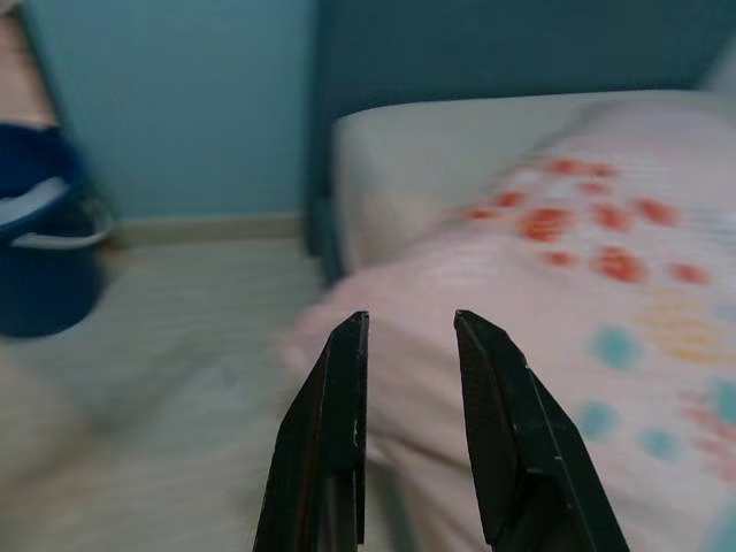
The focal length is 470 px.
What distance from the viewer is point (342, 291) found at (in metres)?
0.370

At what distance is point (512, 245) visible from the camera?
346mm

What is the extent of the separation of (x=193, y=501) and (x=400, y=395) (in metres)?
0.638

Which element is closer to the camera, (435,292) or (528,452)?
(528,452)

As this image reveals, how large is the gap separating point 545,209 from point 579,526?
1.119ft

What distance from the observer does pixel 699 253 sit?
34.0 centimetres

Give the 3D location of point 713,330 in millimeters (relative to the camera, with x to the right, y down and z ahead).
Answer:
(219, 38, 297)

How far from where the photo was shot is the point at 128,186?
957 mm

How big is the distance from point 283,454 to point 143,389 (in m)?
0.892

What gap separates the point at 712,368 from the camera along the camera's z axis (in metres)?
0.282

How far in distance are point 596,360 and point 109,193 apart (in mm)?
976

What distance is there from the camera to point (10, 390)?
32.31 inches

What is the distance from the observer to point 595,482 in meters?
0.066

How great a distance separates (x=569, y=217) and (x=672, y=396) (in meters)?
0.147

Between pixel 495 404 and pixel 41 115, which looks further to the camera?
pixel 41 115

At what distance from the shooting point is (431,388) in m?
0.292

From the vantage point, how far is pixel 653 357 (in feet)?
0.928

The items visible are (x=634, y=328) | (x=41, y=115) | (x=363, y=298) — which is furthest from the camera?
(x=41, y=115)

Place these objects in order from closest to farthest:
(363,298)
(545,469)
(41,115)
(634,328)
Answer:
(545,469), (634,328), (363,298), (41,115)

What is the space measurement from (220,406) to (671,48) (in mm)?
1086

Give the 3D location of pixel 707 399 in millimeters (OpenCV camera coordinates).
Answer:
(198, 75, 273)

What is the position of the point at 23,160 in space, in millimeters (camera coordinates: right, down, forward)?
(-645, -207, 867)

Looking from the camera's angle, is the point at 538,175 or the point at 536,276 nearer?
the point at 536,276
